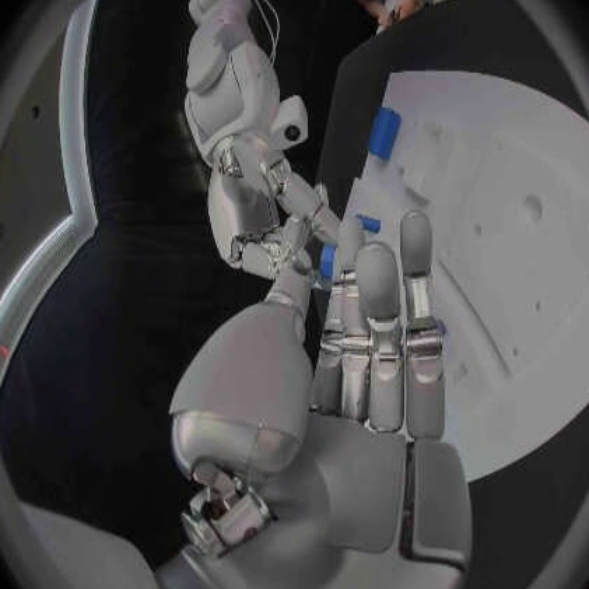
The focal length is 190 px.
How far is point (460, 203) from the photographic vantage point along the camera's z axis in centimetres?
12.5

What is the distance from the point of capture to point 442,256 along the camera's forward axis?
146 mm

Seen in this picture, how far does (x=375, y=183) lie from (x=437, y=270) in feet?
0.561

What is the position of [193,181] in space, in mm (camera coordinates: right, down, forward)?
(-647, -579, 1033)

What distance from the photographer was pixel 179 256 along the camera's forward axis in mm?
1150

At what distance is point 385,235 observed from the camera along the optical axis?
9.38 inches

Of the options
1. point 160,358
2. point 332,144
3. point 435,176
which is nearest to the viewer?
point 435,176

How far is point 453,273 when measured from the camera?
133 mm

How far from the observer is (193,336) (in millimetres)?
903

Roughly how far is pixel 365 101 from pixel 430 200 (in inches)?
10.96

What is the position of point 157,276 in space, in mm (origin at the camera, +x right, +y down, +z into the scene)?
(-889, -100, 1042)

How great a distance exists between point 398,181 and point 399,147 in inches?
1.63

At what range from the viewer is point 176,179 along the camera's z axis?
1.011 m

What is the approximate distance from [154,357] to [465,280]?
3.679 feet

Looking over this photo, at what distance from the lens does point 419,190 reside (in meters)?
0.162

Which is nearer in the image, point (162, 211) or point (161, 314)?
point (161, 314)

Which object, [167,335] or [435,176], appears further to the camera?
[167,335]

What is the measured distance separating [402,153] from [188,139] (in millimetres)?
1127

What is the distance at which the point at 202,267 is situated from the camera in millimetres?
1139

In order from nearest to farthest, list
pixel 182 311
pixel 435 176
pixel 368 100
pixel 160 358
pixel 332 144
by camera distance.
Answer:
pixel 435 176 < pixel 368 100 < pixel 332 144 < pixel 160 358 < pixel 182 311

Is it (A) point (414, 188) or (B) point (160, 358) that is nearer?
(A) point (414, 188)

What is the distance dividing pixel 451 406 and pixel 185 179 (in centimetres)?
140.3

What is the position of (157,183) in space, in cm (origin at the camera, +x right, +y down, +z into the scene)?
(-93.0, -59.9, 100.6)
